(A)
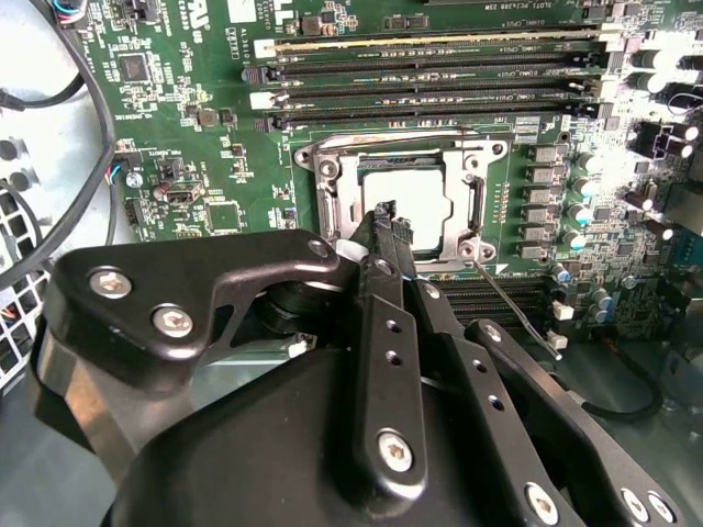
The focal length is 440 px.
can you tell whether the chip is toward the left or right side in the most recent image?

Left.

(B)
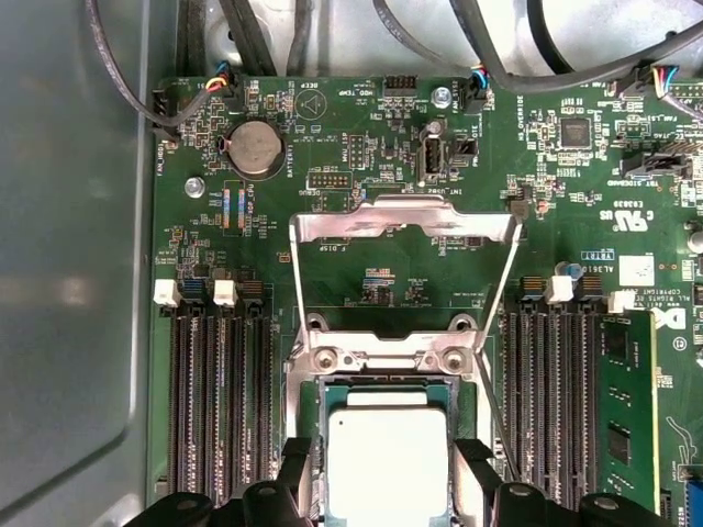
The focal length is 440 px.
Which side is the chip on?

Right.

